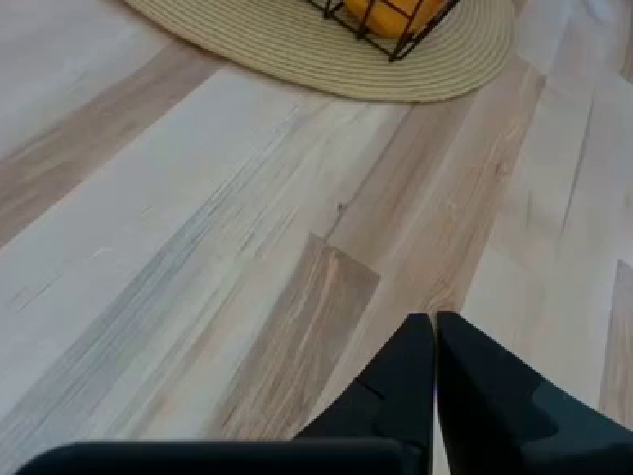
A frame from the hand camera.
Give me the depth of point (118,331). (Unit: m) 0.21
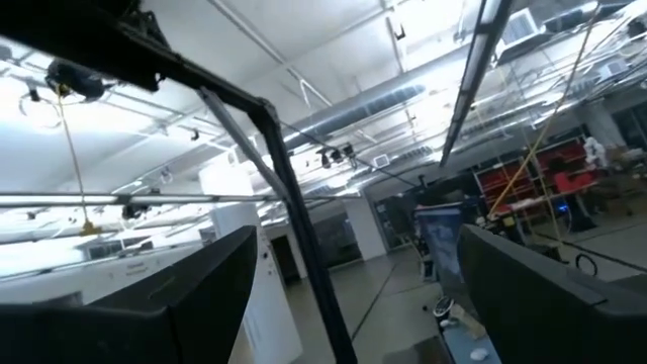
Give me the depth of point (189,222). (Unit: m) 5.01
